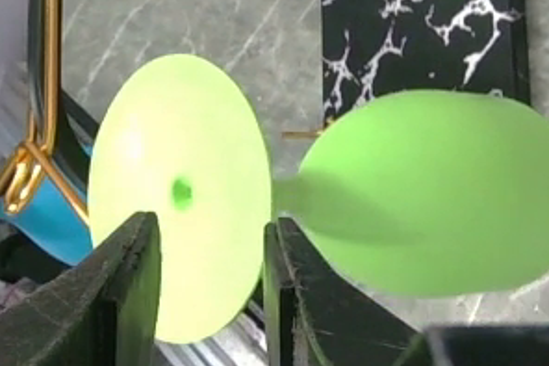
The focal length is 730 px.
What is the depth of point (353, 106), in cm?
49.0
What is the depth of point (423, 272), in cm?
24.7
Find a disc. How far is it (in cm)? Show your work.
Pixel: (178, 147)
Opposite edges: (180, 54), (180, 342)
Size in the image = 342 - 54 = 288 px
Real size: about 7.4 cm
Depth = focal length * real size / size in the image = 730 * 7.4 / 288 = 18.8 cm
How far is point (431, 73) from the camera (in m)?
0.45
